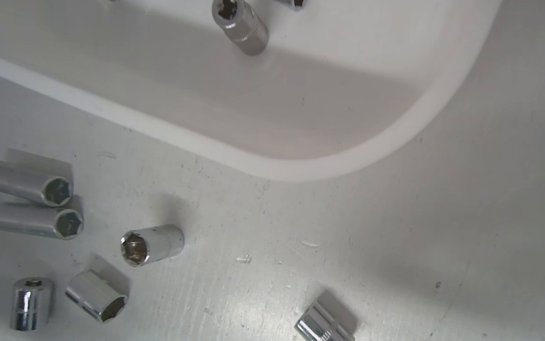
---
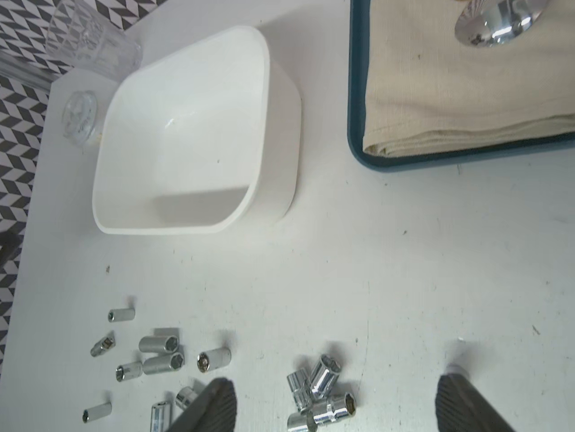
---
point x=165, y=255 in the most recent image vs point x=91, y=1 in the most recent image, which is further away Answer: Point x=91, y=1 in the most recent image.
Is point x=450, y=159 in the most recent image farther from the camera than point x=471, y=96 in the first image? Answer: Yes.
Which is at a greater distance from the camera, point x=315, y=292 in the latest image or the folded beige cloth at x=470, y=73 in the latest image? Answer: Point x=315, y=292 in the latest image.
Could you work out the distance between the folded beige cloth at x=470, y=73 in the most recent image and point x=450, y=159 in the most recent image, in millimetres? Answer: Approximately 52 mm.
